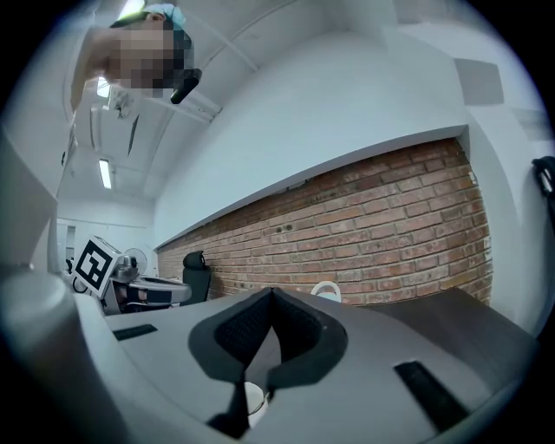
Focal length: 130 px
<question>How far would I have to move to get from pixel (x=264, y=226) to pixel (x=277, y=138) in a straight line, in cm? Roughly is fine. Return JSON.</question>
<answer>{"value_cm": 55}</answer>
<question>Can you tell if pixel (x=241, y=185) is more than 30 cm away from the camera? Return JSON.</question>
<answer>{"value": true}</answer>
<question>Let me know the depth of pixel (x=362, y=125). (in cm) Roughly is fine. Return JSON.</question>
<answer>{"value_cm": 43}</answer>
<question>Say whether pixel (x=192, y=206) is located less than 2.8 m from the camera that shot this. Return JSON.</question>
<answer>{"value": true}</answer>
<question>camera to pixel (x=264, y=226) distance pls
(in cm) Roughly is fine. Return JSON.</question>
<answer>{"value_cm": 85}</answer>
